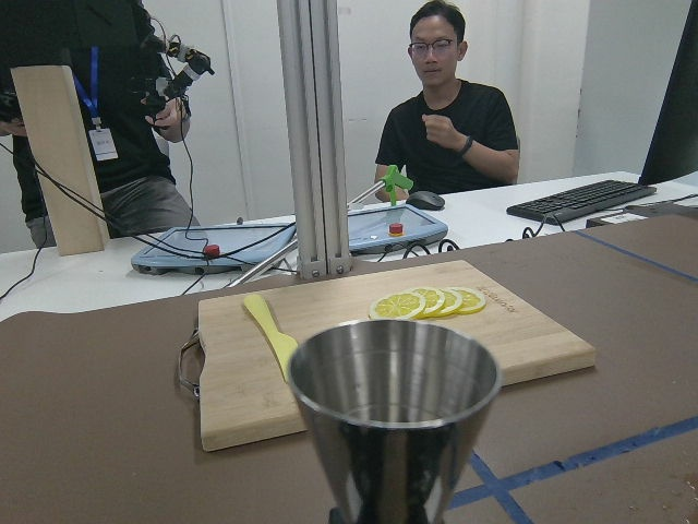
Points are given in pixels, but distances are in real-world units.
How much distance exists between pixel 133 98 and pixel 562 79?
181.8 centimetres

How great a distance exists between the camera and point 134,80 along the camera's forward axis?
131.8cm

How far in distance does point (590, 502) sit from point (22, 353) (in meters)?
0.523

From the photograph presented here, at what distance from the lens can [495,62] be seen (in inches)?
97.08

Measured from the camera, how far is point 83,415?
1.349 feet

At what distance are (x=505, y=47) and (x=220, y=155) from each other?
1.460m

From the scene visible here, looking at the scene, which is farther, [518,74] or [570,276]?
[518,74]

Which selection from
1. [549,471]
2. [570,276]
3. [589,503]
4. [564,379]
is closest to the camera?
[589,503]

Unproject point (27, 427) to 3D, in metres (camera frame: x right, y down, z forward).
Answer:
(-0.255, 0.129, 0.400)

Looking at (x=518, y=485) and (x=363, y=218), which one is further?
(x=363, y=218)

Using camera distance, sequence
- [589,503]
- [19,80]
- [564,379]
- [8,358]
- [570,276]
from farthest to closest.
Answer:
[19,80] > [570,276] > [8,358] > [564,379] > [589,503]

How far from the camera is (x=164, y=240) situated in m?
1.103

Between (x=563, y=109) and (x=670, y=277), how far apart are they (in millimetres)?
1936

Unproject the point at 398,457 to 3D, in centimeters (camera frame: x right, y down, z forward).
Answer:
(1.0, 3.9, 10.3)

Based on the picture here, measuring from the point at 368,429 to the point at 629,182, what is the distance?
155.2 centimetres

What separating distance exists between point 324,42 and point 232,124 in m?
1.973

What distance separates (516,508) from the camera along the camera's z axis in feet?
0.998

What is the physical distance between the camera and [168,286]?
928 millimetres

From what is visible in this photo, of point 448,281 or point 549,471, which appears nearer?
point 549,471

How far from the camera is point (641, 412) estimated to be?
0.380m

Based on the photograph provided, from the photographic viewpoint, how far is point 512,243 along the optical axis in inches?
29.33

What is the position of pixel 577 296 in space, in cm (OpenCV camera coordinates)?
(25.7, 3.6, 57.1)

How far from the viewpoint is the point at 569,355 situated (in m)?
0.429
